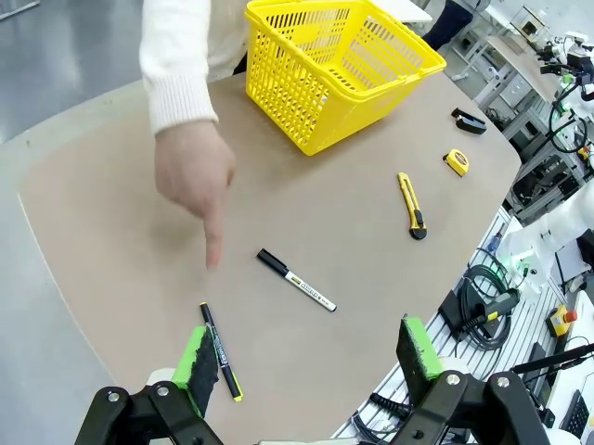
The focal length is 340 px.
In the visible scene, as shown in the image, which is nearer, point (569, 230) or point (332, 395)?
point (332, 395)

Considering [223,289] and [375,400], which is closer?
[223,289]

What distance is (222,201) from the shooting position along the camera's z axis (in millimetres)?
366

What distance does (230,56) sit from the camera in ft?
2.18

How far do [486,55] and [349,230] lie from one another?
14.290ft

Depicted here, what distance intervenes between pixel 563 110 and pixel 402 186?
243.5 centimetres

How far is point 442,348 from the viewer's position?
678 millimetres

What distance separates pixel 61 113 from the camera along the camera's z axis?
141.3 centimetres

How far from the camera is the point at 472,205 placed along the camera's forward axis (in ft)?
2.30

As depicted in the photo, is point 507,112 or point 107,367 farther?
point 507,112

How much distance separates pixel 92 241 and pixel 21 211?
1.21 meters

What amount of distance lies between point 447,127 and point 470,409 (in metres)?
0.87

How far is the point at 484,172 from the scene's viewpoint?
784mm

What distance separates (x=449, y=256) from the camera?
605mm

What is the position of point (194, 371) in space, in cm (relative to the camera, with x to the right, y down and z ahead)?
(-3.6, 5.2, 10.9)

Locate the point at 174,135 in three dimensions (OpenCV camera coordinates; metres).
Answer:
(-0.133, -0.100, 0.345)

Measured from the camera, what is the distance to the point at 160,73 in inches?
13.40

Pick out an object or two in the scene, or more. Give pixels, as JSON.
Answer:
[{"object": "pen", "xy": [220, 352]}]
